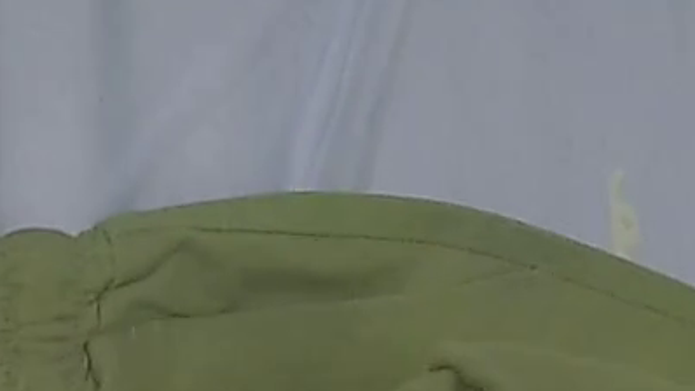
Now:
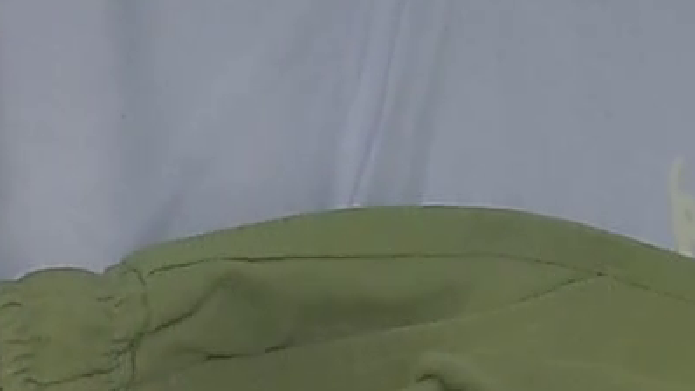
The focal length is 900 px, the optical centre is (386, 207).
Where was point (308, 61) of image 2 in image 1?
[270, 62]
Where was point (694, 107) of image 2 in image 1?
[638, 123]
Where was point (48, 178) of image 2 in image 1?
[32, 150]
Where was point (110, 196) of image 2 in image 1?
[88, 169]
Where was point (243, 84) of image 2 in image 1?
[210, 79]
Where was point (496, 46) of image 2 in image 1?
[447, 57]
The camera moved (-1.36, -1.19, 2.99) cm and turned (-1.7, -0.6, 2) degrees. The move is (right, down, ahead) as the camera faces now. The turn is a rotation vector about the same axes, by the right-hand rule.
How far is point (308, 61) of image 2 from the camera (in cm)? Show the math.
Match in image 1: (270, 62)
Lens distortion: small
Corrected for the turn = (270, 62) rotated by (1.7, 0.6, -2) degrees = (274, 39)
Shift in x = 274 - 308 = -34 px
Pixels from centre = 274 - 386 = -112 px
Depth = (focal length * move right - pixels from centre * move ahead) / shift = (900 * (-1.36) - (-112) * 2.99) / (-34) = (-1224 - (-334.88)) / (-34) = -889.12 / (-34) = 26.2 cm
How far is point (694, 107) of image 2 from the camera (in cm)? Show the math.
Match in image 1: (638, 123)
Lens distortion: too large to triangulate
Depth by eye ~ 38.3 cm
